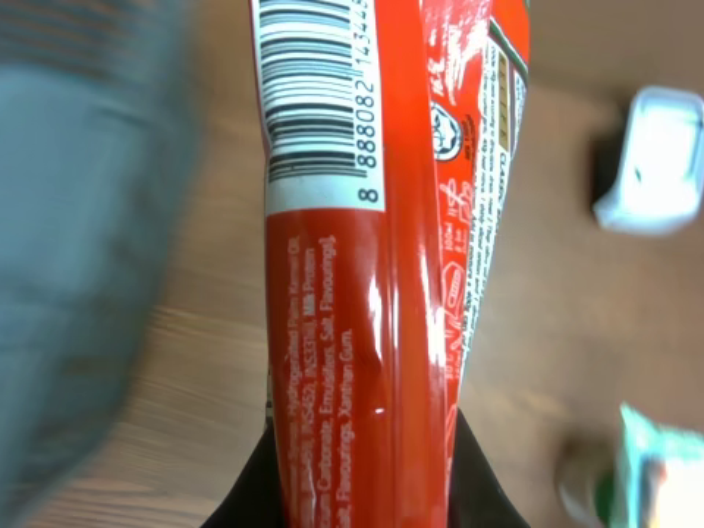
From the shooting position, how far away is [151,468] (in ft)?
1.412

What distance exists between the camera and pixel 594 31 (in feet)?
1.708

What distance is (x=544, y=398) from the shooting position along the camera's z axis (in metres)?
0.493

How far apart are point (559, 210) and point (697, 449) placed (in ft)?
0.884

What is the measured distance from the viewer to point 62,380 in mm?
426

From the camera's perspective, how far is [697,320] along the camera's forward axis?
536 mm

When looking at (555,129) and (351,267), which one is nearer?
(351,267)

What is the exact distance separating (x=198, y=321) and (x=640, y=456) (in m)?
0.412

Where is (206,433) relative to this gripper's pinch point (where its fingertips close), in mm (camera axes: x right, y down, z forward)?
(-136, 124, 348)

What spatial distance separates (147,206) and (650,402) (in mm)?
566

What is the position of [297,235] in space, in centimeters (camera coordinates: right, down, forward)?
(-0.7, -0.4, 5.9)

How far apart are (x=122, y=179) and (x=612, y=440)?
565 millimetres

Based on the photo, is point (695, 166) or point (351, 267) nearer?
point (351, 267)

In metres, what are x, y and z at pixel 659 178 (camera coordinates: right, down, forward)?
(0.323, -0.090, 0.493)

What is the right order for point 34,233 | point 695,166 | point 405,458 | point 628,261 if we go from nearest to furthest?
point 405,458, point 34,233, point 695,166, point 628,261

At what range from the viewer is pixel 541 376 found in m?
0.498

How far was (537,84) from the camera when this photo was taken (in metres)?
0.574

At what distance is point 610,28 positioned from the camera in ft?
1.687

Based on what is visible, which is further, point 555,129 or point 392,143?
point 555,129

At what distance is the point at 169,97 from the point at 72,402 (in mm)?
313

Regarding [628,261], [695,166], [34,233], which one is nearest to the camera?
[34,233]

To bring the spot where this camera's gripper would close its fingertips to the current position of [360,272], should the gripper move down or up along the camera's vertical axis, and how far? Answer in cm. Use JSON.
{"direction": "up", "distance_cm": 3.3}

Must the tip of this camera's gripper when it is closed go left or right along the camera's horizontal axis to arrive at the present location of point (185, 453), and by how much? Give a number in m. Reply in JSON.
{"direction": "left", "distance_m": 0.153}

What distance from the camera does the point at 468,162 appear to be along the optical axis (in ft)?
0.220

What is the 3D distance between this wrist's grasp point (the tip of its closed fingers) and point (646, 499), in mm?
409

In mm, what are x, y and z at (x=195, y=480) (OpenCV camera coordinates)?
(-143, 198, 433)

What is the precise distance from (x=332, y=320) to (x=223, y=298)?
43.3 cm
